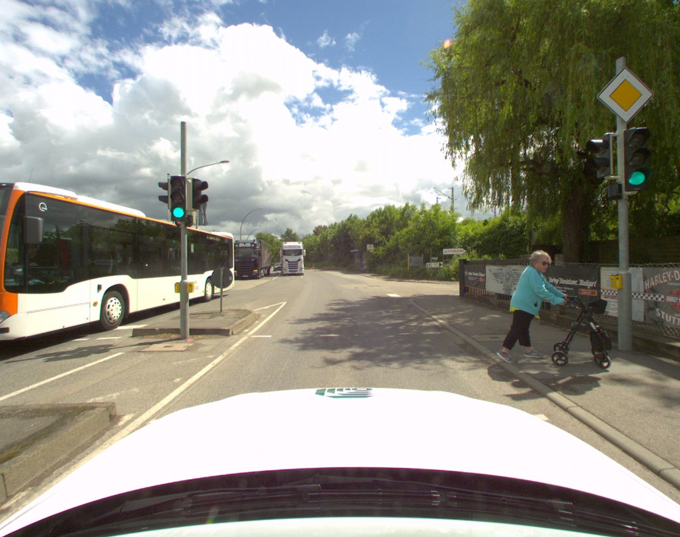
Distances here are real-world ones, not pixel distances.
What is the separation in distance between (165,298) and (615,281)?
10.9 metres

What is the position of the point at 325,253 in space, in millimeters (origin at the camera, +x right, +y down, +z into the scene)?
(-2960, -3072, 74176)

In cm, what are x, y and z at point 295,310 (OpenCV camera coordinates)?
(-138, 128, 1101)

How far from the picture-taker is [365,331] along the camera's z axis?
7403 millimetres

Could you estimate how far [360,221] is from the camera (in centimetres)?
5284

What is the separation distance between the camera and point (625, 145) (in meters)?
4.87

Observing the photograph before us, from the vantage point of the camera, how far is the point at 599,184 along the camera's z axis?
48.3ft

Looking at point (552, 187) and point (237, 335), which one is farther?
point (552, 187)

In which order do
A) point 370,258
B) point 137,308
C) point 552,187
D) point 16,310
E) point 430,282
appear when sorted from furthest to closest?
point 370,258 > point 430,282 > point 552,187 > point 137,308 > point 16,310

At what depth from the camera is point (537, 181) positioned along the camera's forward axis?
15.3 meters

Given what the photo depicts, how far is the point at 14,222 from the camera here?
6008mm

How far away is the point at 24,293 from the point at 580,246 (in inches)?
749

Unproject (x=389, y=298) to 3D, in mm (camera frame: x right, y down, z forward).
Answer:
(1997, 1159, 13775)

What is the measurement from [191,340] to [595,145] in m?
7.48

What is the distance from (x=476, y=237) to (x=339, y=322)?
27839 millimetres

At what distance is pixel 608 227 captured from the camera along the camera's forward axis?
1844 cm

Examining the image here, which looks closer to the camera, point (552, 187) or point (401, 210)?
point (552, 187)

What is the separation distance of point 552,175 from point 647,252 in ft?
14.5

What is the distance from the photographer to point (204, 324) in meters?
7.58

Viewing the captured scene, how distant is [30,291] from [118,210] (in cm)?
324

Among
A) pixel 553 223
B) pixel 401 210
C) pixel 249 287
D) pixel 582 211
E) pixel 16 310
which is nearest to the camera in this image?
pixel 16 310

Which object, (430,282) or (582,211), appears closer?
(582,211)

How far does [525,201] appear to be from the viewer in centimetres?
1537
